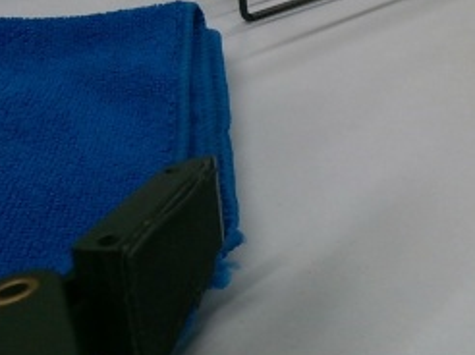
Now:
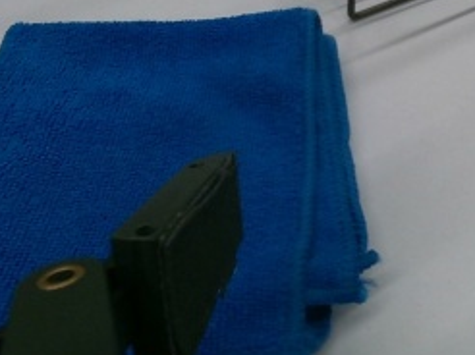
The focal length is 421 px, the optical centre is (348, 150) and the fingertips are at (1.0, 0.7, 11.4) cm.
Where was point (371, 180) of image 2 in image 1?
[256, 170]
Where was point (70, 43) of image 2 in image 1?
out of view
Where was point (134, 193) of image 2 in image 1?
out of view
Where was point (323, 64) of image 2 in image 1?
[204, 56]
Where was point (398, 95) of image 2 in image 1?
[290, 89]
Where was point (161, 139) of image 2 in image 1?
[14, 135]
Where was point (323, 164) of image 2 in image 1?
[197, 153]
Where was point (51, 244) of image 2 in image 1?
out of view
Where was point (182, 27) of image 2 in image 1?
[52, 24]
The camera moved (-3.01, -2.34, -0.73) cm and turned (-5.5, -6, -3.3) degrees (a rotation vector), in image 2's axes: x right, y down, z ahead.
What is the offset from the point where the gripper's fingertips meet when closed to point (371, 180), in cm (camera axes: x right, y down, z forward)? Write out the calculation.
Same point in image 1: (256, 170)
Lens distortion: small
Corrected for the turn = (256, 170) rotated by (5.5, 6, 3.3) degrees = (301, 126)
Shift in x = 301 - 371 = -70 px
Pixels from centre = 301 - 348 = -47 px
Depth = (focal length * move right - pixels from centre * move ahead) / shift = (421 * (-3.01) - (-47) * (-0.73)) / (-70) = (-1267.21 - 34.31) / (-70) = -1301.52 / (-70) = 18.6 cm
Right of the camera = (x - centre x) * depth / focal length = (371 - 348) * 18.6 / 421 = 1.0 cm
Down from the camera = (y - centre y) * depth / focal length = (180 - 150) * 18.6 / 421 = 1.3 cm
From the fingertips = (right, down, depth) - fingertips = (1.0, 1.3, 18.6) - (1.0, 0.7, 11.4) = (0.0, 0.6, 7.2) cm
Between the fingers? no
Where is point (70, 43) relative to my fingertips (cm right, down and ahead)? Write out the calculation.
Same point in image 1: out of view, so can't triangulate
Depth by eye ≈ 19.8 cm
Right of the camera = (x - centre x) * depth / focal length = (70 - 348) * 19.8 / 421 = -13.1 cm
Down from the camera = (y - centre y) * depth / focal length = (43 - 150) * 19.8 / 421 = -5.0 cm
From the fingertips = (right, down, depth) - fingertips = (-13.1, -5.0, 19.8) - (1.0, 0.7, 11.4) = (-14.1, -5.7, 8.4) cm
Between the fingers? no
